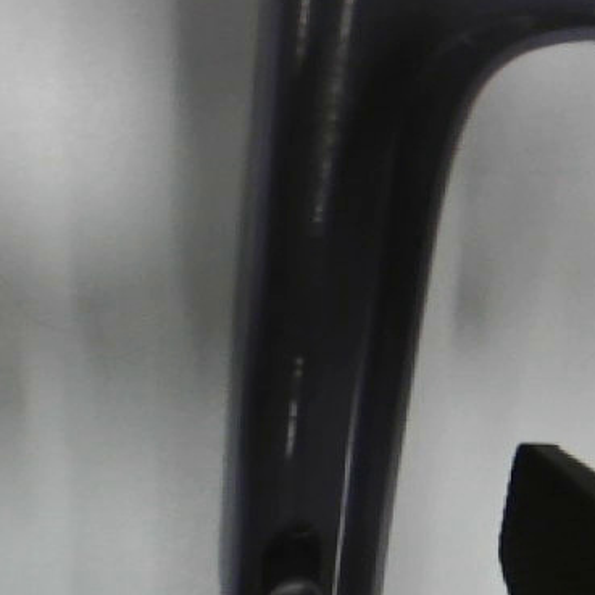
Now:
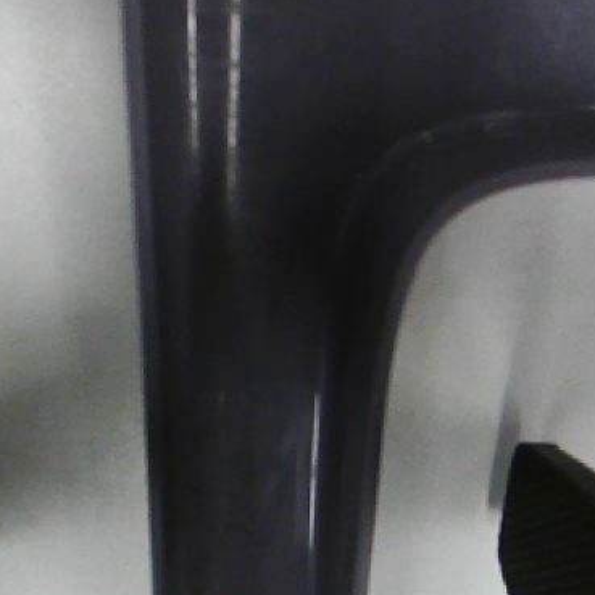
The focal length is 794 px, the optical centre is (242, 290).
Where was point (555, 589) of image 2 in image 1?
on the gripper
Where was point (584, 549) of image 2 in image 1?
on the gripper
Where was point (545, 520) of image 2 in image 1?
on the gripper
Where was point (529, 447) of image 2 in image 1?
on the gripper
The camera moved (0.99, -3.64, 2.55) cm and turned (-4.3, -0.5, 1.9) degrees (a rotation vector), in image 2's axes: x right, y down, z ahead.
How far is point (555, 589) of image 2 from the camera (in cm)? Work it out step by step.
In image 1: it moves with the camera, so can't triangulate
Estimated depth ≈ 10.5 cm
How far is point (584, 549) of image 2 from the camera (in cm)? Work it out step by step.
In image 1: it moves with the camera, so can't triangulate
Estimated depth ≈ 9.8 cm
